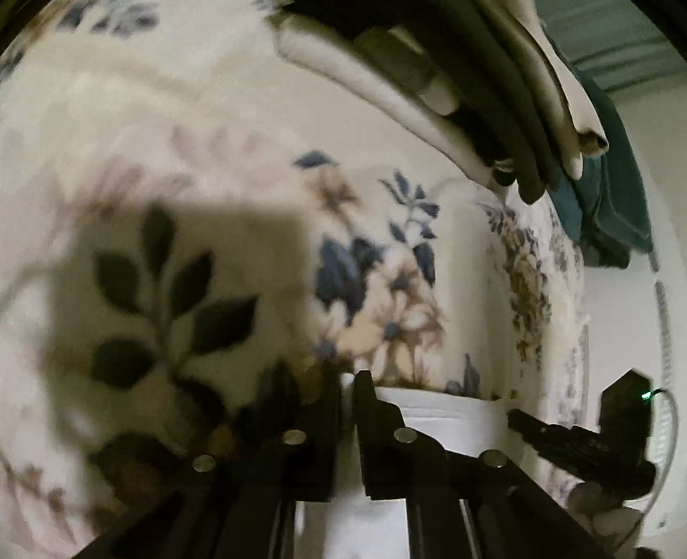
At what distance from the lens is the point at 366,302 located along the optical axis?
144 millimetres

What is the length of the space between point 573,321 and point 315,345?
631 mm

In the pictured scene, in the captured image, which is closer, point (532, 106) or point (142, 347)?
point (142, 347)

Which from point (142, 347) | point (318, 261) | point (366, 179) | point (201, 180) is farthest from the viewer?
point (366, 179)

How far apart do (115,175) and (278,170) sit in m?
0.074

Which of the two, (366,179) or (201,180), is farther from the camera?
(366,179)

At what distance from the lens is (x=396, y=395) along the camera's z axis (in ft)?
0.457

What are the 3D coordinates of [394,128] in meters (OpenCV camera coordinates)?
(0.039, -0.115, 0.197)

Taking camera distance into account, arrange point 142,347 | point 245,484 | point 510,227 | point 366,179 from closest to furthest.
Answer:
point 245,484, point 142,347, point 366,179, point 510,227

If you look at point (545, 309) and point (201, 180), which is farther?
point (545, 309)

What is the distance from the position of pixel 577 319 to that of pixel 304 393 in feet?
2.291

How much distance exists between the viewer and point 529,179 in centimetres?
23.7

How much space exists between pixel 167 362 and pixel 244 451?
0.145 feet

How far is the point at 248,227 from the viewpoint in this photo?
11.3 centimetres

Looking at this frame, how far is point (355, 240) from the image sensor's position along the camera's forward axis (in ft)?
0.484

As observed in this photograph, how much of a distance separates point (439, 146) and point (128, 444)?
28.9 centimetres

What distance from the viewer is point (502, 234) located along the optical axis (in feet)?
0.939

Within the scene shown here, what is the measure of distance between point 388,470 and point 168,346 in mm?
82

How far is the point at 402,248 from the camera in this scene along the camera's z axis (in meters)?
0.169

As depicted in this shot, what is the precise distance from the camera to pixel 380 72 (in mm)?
181

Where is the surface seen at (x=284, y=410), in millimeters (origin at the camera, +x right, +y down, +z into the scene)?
(-23, 52, 106)

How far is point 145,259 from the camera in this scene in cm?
8.5

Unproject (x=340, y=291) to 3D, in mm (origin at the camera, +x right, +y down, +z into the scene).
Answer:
(-1, 6, 135)
